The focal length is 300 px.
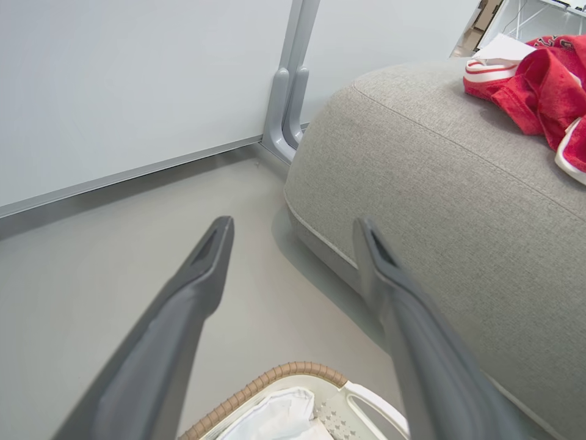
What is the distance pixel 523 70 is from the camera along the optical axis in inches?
12.64

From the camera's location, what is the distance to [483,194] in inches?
12.20

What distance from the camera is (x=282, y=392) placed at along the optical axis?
30.1cm

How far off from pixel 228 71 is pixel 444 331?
22.18 inches

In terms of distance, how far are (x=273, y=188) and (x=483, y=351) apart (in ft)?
1.609

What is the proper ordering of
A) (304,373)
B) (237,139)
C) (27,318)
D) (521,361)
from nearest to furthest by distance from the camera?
(304,373)
(521,361)
(27,318)
(237,139)

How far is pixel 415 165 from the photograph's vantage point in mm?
339

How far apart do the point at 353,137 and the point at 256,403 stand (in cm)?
31.5

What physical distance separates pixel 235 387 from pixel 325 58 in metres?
0.693

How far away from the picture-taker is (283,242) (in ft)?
1.924

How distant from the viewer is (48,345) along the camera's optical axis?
0.360 meters

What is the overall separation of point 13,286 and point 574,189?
69.2 cm

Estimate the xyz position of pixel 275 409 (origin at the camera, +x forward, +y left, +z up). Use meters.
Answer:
(0.304, 0.017, -0.192)

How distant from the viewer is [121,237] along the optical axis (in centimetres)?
49.6

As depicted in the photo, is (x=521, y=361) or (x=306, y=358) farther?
(x=306, y=358)

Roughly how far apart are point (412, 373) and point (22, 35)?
1.503 ft

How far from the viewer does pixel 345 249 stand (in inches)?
17.27

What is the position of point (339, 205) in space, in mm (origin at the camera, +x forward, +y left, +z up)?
(415, -65, 20)

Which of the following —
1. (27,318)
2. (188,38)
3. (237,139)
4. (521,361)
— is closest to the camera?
(521,361)

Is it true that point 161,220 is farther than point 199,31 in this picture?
Yes

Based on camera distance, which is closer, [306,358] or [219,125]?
[306,358]

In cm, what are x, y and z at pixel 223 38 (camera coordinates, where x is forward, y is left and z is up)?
(47.6, 11.4, 30.1)

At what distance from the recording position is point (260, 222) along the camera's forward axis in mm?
608
